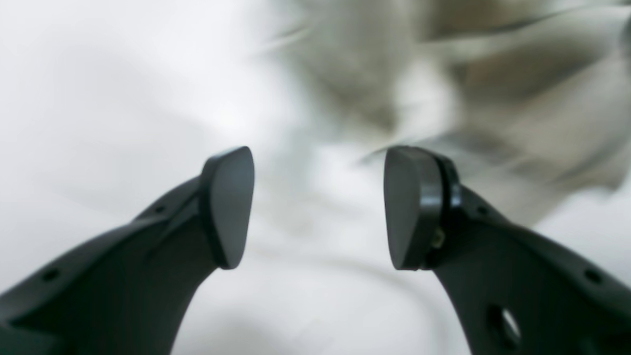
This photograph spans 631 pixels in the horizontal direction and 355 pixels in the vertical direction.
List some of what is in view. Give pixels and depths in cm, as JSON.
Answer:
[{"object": "t-shirt", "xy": [563, 105], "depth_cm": 15.3}]

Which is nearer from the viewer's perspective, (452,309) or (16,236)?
(452,309)

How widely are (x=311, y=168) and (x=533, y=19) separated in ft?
0.499

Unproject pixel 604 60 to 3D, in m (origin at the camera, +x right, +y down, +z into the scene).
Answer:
(0.156, -0.063, 0.146)

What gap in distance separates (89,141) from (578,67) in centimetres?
33.5

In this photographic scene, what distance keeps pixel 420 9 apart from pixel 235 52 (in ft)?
0.387

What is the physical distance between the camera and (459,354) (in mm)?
187

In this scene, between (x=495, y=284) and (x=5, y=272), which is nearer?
(x=495, y=284)

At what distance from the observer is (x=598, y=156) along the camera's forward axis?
15.3cm

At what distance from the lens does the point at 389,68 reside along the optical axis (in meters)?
0.172

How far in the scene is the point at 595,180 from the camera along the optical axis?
0.154 meters

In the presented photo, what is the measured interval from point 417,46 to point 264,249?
0.552ft

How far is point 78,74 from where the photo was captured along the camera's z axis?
22.8 centimetres

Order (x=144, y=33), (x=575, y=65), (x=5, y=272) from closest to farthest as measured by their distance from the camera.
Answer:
(x=575, y=65) → (x=144, y=33) → (x=5, y=272)

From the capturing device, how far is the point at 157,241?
7.1 cm

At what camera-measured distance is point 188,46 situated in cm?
20.1

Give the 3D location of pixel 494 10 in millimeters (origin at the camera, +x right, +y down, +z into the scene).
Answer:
(99, -93, 155)

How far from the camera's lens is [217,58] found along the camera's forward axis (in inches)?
7.77
